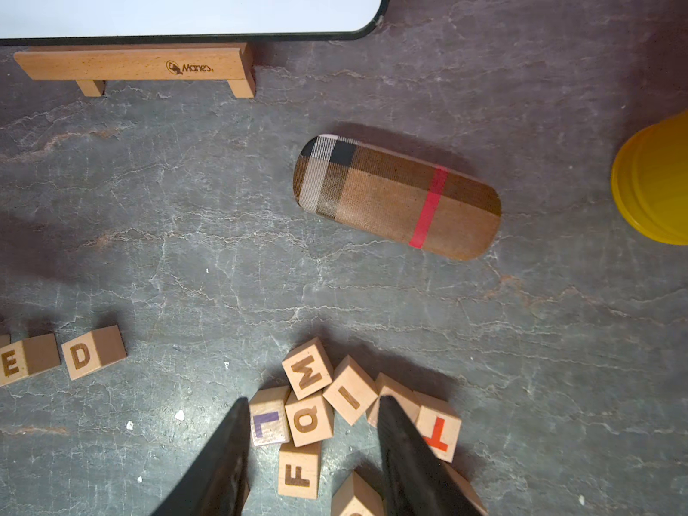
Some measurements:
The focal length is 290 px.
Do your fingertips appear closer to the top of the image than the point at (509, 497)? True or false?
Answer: true
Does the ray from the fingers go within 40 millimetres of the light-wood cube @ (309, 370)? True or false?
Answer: false
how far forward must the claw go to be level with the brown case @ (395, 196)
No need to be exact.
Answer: about 150 millimetres
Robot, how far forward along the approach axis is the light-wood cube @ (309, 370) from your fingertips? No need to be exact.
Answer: about 99 millimetres
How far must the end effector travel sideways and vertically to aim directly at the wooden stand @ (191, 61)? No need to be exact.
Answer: left: 95 millimetres; up: 112 millimetres
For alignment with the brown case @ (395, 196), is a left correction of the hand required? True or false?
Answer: false
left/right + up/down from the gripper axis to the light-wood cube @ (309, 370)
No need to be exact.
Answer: left: 3 millimetres; down: 86 millimetres
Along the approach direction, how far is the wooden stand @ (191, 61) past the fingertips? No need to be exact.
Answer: about 199 millimetres
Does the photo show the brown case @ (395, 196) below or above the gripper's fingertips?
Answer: above
